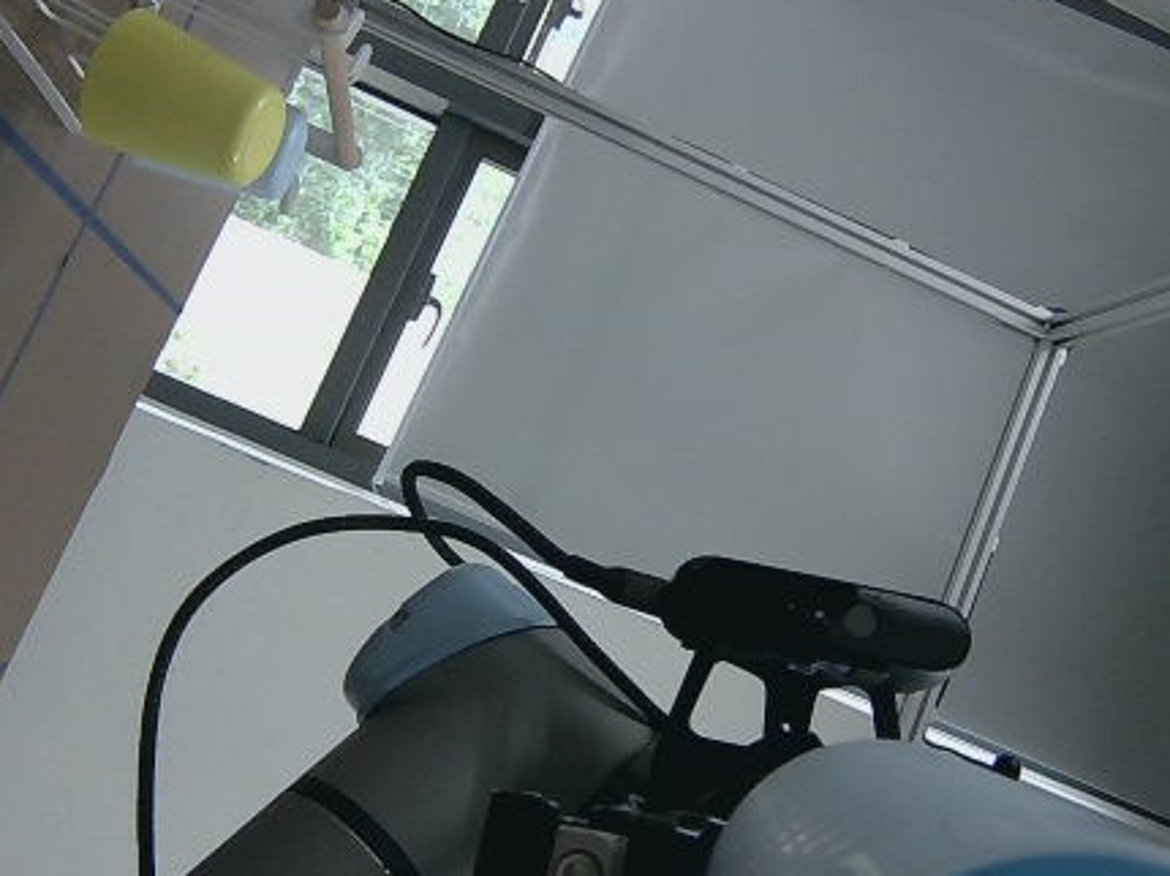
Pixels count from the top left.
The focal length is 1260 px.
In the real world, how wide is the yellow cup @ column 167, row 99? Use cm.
roughly 6.2 centimeters
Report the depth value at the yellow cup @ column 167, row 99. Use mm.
roughly 648 millimeters
